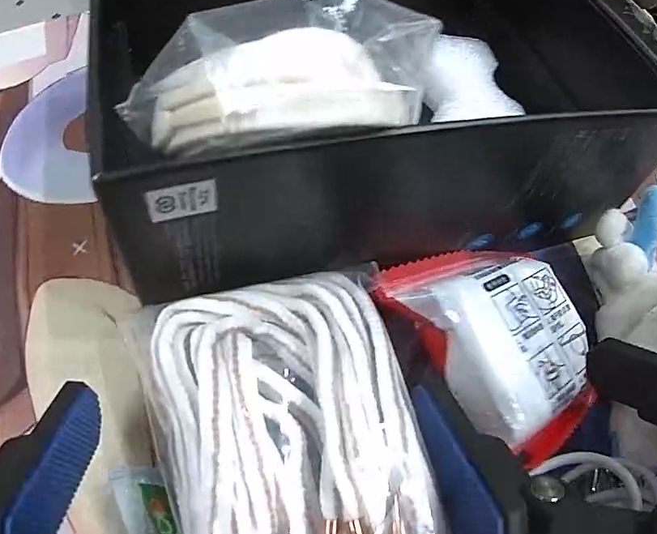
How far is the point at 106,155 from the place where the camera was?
0.08 metres

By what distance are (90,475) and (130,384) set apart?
0.095ft

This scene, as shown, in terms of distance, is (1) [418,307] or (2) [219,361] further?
(1) [418,307]

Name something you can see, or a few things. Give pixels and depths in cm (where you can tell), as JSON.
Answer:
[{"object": "bagged white cloth", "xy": [292, 82], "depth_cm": 8.2}, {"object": "blue ear", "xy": [649, 223], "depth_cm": 14.9}, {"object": "black box", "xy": [389, 211], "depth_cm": 11.5}, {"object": "red-edged white packet", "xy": [502, 349], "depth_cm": 12.8}, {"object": "bagged white rope coil", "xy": [300, 487]}]

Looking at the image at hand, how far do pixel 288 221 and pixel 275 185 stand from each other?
0.01 metres

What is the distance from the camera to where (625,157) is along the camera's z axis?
13.2 cm

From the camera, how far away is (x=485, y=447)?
3.48 inches

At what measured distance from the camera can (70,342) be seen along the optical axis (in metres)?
0.13

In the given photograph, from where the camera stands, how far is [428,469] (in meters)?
0.09

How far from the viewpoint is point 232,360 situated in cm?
10.3

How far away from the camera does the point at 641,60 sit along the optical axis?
0.14 meters

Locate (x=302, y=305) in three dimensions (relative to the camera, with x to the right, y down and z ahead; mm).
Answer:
(-6, 9, 115)

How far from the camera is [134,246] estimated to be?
0.310 feet

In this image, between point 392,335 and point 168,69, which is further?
point 392,335

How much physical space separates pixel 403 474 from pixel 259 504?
0.094ft

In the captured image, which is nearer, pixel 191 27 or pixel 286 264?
pixel 191 27

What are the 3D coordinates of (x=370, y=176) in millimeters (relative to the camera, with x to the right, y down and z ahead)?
(9, -18, 99)
